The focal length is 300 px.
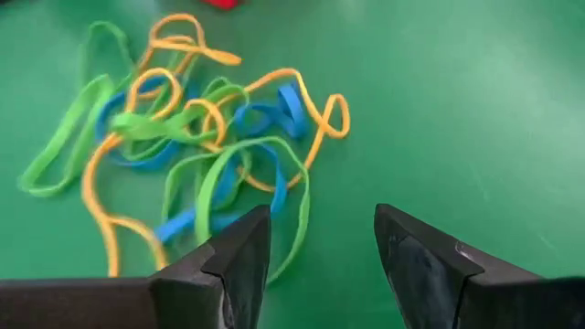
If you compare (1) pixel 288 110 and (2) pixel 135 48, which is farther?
(2) pixel 135 48

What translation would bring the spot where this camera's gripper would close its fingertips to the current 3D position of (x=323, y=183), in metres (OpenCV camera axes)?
(0.003, -0.012, 0.032)

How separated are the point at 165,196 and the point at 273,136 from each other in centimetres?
6.0

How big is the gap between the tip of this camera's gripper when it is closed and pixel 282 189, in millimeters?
34

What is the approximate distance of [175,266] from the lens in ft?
0.21

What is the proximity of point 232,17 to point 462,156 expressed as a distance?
0.17 metres

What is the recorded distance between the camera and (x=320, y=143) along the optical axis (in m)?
0.14

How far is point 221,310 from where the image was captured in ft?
0.19

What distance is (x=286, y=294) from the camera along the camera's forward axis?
121 millimetres

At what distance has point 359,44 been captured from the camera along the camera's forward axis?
180 mm

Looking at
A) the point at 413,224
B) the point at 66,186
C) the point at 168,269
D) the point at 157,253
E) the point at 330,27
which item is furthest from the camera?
the point at 330,27

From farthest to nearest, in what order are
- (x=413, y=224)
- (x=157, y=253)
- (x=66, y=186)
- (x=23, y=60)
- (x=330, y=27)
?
(x=23, y=60) → (x=330, y=27) → (x=66, y=186) → (x=157, y=253) → (x=413, y=224)

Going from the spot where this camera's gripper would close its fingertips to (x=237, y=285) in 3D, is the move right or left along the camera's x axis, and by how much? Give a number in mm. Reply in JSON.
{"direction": "left", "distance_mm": 23}

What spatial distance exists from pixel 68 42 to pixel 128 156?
0.13 m

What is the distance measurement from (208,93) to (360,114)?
3.31 inches

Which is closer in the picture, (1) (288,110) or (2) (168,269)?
(2) (168,269)

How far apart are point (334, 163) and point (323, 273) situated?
52 millimetres

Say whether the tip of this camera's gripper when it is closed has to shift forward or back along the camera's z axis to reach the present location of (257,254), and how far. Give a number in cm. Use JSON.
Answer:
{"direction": "back", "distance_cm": 2.6}

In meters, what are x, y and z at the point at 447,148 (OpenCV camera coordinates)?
(0.073, -0.009, 0.142)

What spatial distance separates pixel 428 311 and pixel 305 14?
18.9cm

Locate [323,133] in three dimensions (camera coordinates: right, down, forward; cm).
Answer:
(1.4, -1.6, 14.5)

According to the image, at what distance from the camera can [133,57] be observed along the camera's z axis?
7.80 inches

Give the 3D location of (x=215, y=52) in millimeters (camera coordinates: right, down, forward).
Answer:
(-47, -68, 174)

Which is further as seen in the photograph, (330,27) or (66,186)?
(330,27)

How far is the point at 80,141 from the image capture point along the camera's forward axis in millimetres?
163

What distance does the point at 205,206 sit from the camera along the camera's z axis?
0.404ft

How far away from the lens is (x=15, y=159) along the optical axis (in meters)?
0.17
